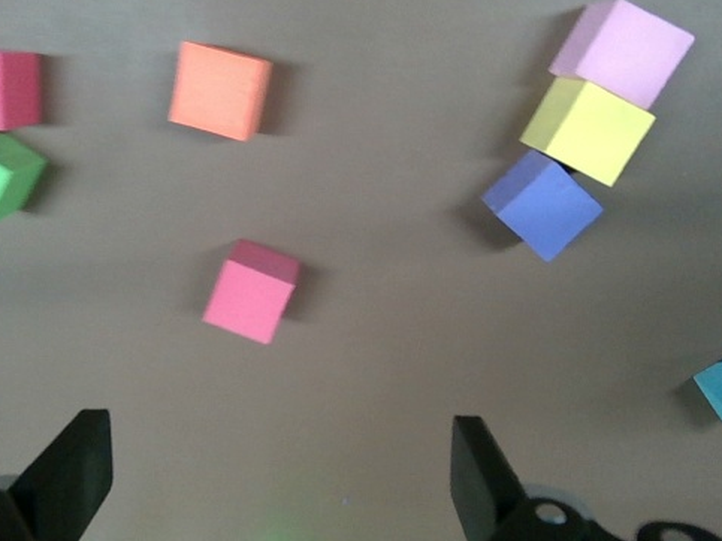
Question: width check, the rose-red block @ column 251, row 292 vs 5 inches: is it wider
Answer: No

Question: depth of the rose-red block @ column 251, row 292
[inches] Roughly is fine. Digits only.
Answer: 19

